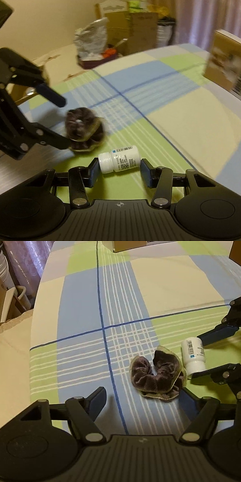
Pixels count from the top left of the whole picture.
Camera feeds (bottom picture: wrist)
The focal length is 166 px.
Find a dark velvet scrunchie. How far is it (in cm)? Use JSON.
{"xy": [156, 377], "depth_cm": 16.5}
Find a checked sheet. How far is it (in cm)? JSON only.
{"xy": [168, 275], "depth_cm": 30.0}
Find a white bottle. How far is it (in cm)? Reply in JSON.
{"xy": [194, 356], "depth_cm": 18.8}
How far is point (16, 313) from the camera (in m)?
0.919
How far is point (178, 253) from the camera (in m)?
0.347
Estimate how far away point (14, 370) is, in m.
0.498
